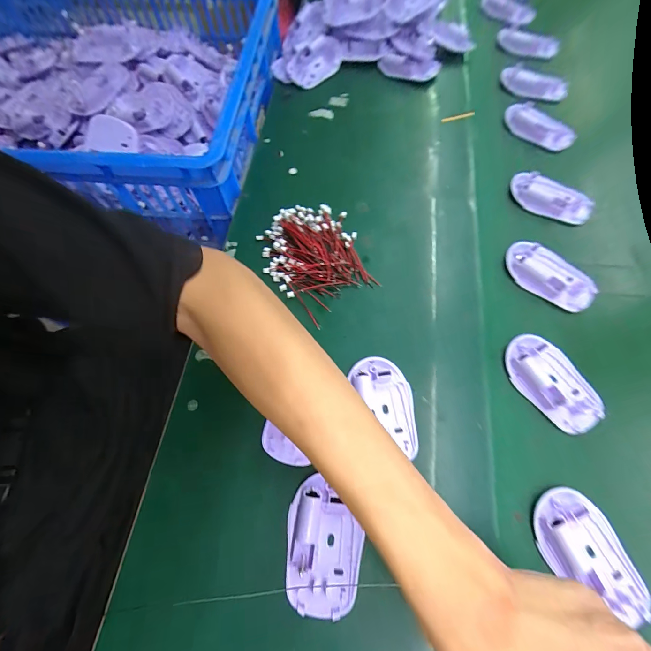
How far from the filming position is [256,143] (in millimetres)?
473

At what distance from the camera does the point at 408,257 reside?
0.37 metres

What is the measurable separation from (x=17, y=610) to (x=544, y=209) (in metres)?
0.69

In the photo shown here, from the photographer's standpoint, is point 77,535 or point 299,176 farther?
point 299,176

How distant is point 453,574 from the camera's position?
0.509 feet

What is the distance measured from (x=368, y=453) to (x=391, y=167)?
382 millimetres

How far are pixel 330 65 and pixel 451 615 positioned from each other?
0.64 meters

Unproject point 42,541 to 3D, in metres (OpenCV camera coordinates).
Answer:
(-0.275, 0.210, 0.307)

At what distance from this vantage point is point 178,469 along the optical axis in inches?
11.22

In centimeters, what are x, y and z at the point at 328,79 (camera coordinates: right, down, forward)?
(0.5, -38.8, 50.0)

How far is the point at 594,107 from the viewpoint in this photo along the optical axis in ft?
4.59

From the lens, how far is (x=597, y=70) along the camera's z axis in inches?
50.61

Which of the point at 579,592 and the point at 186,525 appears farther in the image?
the point at 186,525

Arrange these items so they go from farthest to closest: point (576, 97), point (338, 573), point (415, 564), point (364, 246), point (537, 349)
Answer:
point (576, 97), point (364, 246), point (537, 349), point (338, 573), point (415, 564)

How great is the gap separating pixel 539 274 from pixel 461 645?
328mm

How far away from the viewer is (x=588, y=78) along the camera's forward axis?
131.5 cm

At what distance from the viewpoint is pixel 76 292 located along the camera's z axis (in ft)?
0.59

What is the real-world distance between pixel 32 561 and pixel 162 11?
32.06 inches

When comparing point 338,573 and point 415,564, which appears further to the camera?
point 338,573

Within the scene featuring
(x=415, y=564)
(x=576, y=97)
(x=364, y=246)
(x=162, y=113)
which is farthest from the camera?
(x=576, y=97)

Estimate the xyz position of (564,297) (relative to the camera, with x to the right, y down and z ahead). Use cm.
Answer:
(25.5, -3.0, 33.7)

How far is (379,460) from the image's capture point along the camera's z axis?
0.18 metres

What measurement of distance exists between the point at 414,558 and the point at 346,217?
1.119 ft
